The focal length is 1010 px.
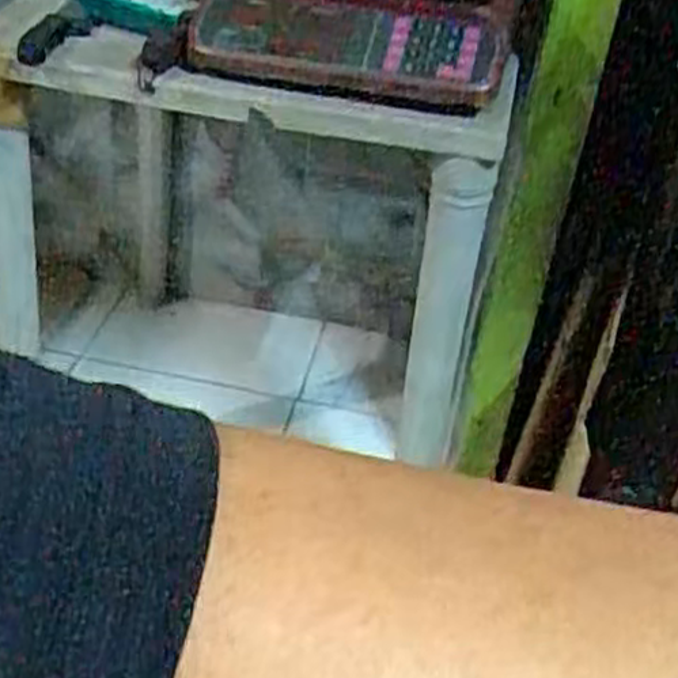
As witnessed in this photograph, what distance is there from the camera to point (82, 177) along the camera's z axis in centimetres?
187.6

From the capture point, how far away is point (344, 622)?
127 mm

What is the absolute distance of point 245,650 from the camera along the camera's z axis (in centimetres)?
12.0

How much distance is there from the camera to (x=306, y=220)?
72.68 inches

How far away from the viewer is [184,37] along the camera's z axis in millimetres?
1122

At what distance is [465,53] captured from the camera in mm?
1020

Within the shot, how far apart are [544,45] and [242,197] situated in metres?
0.771

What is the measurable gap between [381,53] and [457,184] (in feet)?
0.508

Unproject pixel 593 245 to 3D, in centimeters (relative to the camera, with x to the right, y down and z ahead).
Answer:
(32.1, -11.8, 129.8)

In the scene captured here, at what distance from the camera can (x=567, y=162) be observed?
4.214 ft

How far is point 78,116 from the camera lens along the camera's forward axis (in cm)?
172.9

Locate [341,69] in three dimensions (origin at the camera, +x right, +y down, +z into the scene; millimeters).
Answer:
(2, -273, 1033)

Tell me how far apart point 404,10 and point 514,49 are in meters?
0.136

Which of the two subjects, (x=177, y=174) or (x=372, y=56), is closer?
(x=372, y=56)

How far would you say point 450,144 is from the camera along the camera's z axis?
105.1 centimetres

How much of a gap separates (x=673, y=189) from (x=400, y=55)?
14.27 inches

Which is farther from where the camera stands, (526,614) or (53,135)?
(53,135)

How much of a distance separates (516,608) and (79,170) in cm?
182.9

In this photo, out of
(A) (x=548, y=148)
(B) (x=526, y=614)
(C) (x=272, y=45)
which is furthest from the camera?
(A) (x=548, y=148)

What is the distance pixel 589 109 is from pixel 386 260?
0.745 metres

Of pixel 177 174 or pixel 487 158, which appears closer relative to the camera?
pixel 487 158

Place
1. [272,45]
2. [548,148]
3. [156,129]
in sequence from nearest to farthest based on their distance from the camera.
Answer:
[272,45] → [548,148] → [156,129]

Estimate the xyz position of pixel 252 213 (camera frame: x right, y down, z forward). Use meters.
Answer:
(-0.161, -0.230, 1.861)
